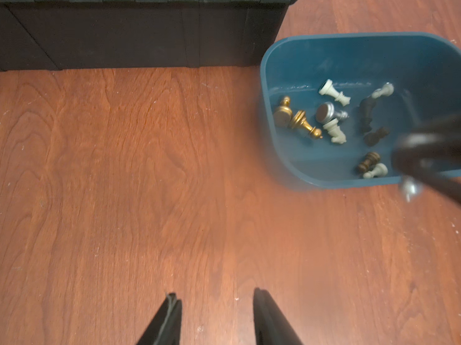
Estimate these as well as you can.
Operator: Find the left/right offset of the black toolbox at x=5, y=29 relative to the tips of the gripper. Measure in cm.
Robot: left by 22.4 cm
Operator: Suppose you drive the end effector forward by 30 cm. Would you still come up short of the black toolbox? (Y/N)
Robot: N
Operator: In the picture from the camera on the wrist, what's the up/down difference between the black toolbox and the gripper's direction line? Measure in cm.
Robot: up by 11.9 cm
